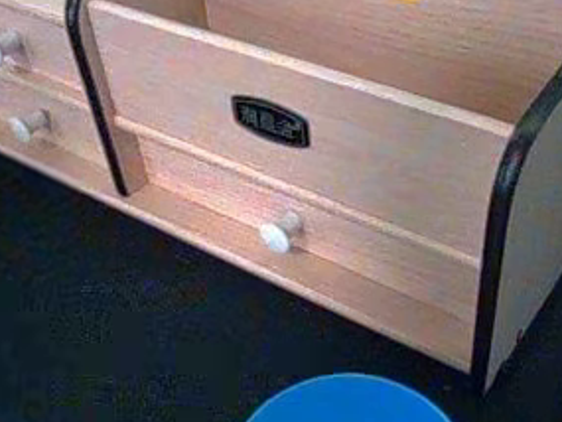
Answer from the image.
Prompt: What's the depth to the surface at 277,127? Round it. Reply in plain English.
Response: Relative to the camera, the surface at 277,127 sits at a depth of 0.25 m.

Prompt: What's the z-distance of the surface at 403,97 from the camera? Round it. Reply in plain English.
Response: From the viewpoint of this photo, the surface at 403,97 is 0.21 m away.

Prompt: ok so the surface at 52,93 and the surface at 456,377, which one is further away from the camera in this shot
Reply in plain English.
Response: Between the surface at 52,93 and the surface at 456,377, the object deeper in the scene is the surface at 52,93.

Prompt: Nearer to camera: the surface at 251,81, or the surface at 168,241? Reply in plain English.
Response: Measured from the camera, the closer of the surface at 251,81 and the surface at 168,241 is the surface at 251,81.

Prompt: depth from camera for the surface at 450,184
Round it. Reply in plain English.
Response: Relative to the camera, the surface at 450,184 sits at a depth of 0.22 m.

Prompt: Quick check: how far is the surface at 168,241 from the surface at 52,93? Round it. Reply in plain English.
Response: The Euclidean distance from the surface at 168,241 to the surface at 52,93 measures 0.08 m.

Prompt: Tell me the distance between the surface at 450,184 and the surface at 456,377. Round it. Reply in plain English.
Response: The surface at 456,377 lies at a distance from the surface at 450,184 of about 0.07 m.

